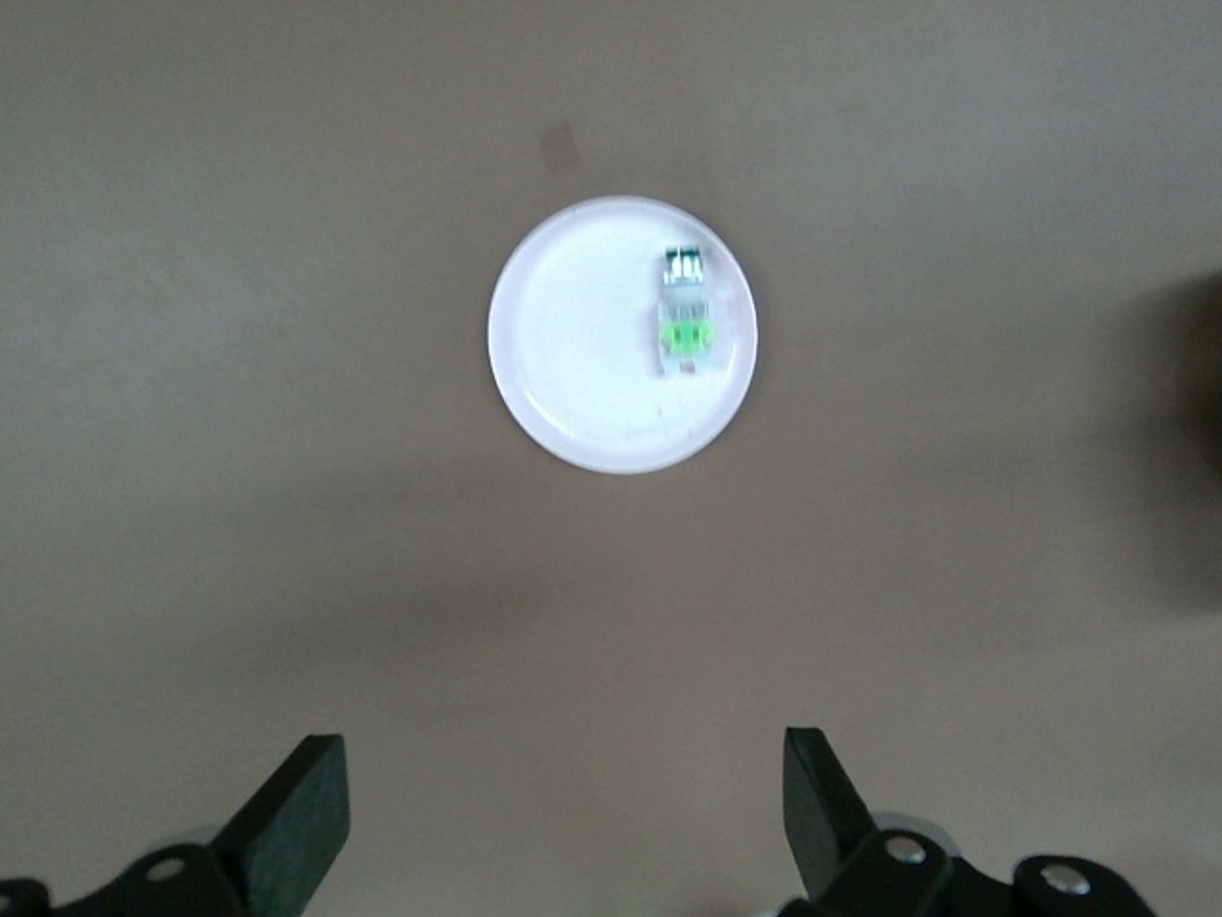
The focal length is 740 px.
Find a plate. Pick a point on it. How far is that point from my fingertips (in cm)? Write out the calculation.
Where the fingertips would meet: pixel (570, 746), depth ≈ 16.4 cm
Plate: pixel (583, 381), depth ≈ 53.1 cm
Forward = object depth − fingertip depth = 53.1 − 16.4 = 36.7 cm
Right of the fingertips ≈ -1.4 cm
Down from the fingertips ≈ -12.3 cm
Distance = √(forward² + right² + down²) = √(36.7² + (-1.4)² + (-12.3)²) = 38.7 cm
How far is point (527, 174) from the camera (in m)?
0.51
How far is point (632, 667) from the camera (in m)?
0.57
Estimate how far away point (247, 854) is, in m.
0.11
